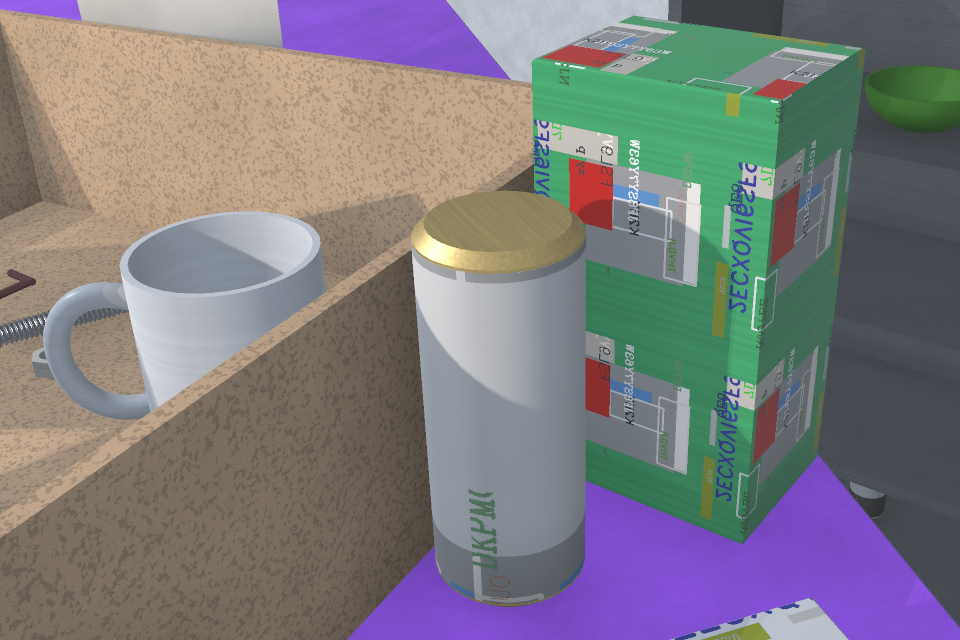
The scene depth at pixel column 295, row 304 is 42.9cm.
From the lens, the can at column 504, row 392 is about 35.0cm away.
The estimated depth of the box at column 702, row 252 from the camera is 37.8cm.
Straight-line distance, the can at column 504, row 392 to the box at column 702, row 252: 8.3cm.
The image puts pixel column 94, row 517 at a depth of 27.3cm.
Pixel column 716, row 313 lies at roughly 38.4cm from the camera.
